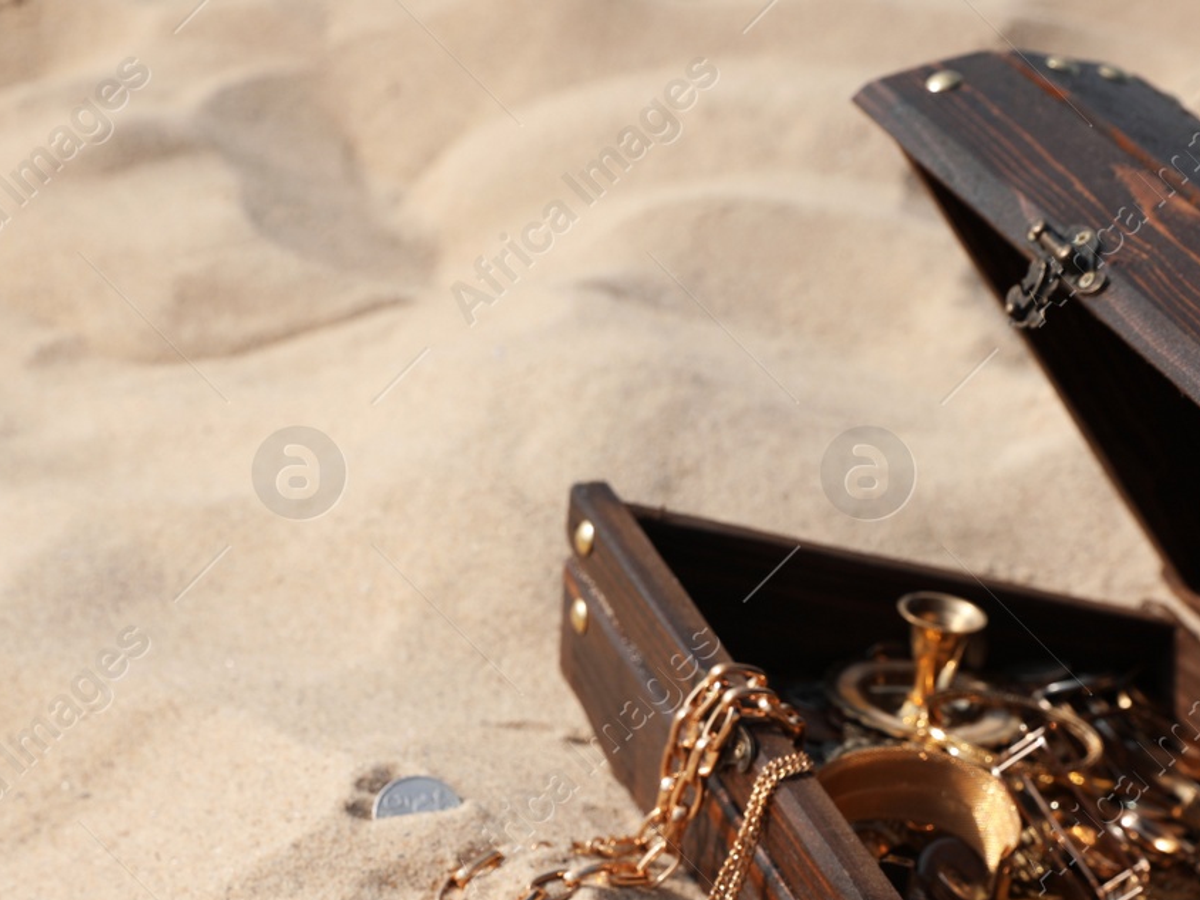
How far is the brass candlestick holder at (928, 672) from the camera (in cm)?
158.3
